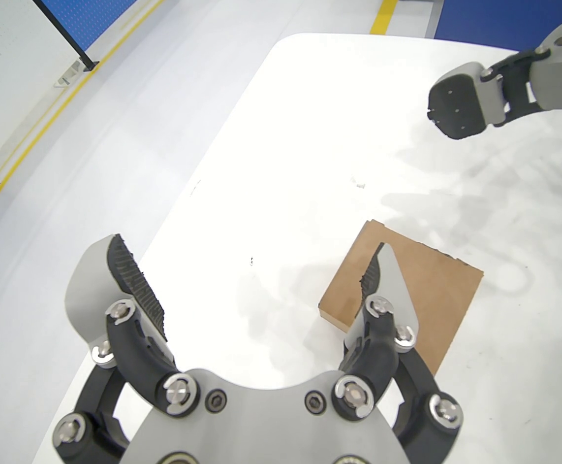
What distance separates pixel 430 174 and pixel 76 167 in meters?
2.011

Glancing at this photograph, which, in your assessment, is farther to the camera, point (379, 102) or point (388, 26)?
point (388, 26)

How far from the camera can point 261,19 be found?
5.884ft

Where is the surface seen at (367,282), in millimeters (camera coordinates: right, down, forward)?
(40, 24, 111)

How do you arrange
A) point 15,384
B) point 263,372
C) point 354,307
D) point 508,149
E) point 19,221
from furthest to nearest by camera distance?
point 19,221 > point 15,384 > point 508,149 > point 263,372 > point 354,307

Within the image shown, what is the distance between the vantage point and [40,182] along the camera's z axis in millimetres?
1493

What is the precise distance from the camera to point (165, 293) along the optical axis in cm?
28.0

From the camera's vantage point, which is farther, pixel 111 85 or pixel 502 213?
pixel 111 85

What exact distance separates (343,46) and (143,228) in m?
1.157

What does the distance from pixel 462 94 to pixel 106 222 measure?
5.026ft

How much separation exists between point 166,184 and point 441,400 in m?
1.416

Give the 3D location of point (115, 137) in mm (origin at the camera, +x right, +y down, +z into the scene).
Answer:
(-1143, -655, 1527)

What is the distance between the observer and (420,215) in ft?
0.873

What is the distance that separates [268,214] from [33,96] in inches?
105.89

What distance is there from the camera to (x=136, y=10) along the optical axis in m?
2.328

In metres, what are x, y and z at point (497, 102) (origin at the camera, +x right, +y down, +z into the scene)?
(0.145, -0.087, 0.157)

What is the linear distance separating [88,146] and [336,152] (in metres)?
1.974

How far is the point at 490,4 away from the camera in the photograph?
658mm

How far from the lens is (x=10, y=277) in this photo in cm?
118.7

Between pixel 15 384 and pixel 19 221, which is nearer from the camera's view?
pixel 15 384

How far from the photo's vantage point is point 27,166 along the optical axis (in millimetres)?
1614

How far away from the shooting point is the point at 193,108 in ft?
4.920

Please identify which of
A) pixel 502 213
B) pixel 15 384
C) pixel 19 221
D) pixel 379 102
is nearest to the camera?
pixel 502 213
